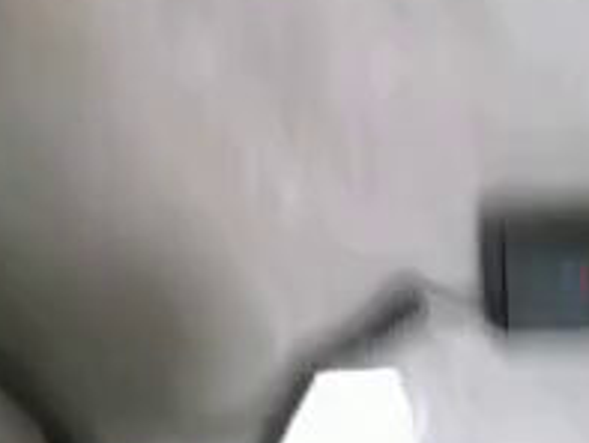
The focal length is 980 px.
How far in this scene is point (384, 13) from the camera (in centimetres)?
81.7

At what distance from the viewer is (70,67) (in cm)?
78.6

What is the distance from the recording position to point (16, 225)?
0.785 metres

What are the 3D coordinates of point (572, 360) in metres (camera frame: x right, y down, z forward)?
(0.224, 0.114, 0.836)

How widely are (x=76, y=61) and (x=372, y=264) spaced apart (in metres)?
0.292

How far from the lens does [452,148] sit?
0.823 m

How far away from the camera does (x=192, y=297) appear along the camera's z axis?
80.3 cm

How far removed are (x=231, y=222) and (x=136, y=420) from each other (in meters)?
0.180

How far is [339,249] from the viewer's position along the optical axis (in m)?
0.814

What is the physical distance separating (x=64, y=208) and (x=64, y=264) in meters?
0.046

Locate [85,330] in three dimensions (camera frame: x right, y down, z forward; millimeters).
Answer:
(-172, 89, 795)

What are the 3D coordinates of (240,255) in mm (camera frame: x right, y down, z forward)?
(-46, 28, 807)

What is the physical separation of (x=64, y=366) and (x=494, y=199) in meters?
0.377

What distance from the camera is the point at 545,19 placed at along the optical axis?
0.837 metres

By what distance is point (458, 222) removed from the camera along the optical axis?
82.4 centimetres

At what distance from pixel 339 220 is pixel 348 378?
0.130m

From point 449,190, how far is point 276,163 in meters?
0.143

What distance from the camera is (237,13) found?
2.632 feet
